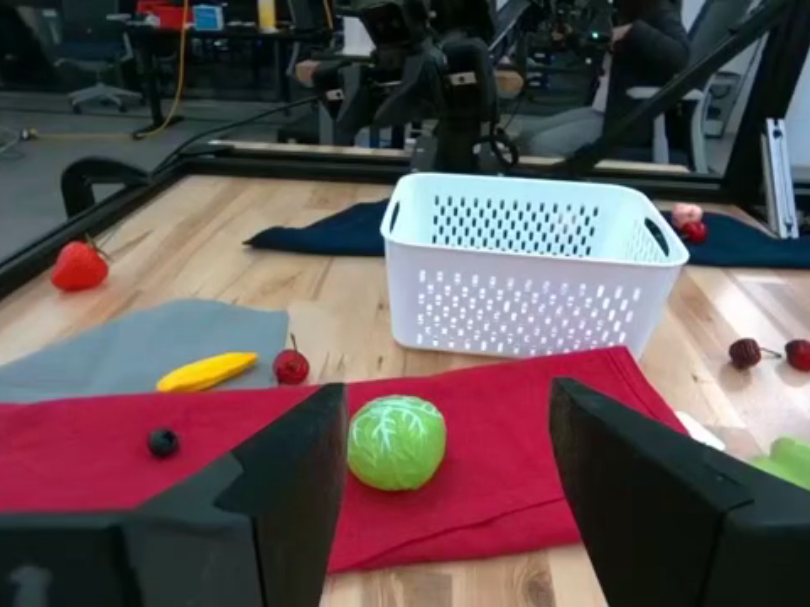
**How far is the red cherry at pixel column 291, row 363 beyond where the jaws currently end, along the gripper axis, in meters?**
Around 0.219 m forward.

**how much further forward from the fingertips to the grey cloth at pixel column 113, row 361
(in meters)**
0.218 m ahead.

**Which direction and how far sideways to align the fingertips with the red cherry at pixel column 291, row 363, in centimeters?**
7.7 cm to the left to line up with the red cherry at pixel column 291, row 363.

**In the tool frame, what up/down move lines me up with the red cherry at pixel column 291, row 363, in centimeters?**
The up/down offset of the red cherry at pixel column 291, row 363 from the tool axis, in the tool frame, is 9.6 cm down.

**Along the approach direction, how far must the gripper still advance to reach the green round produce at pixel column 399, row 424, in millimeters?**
That'd be 115 mm.

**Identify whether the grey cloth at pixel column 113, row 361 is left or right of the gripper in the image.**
Going by the photo, left.

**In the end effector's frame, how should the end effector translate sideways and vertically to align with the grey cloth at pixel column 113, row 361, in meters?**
To center the grey cloth at pixel column 113, row 361 on the tool axis, the gripper moves 0.191 m to the left and 0.095 m down.

